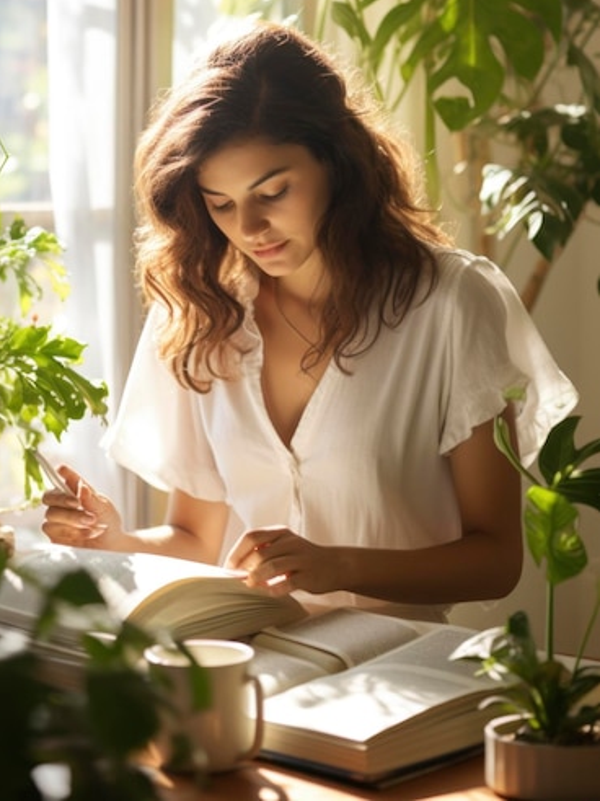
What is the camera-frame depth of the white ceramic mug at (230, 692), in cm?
111.8
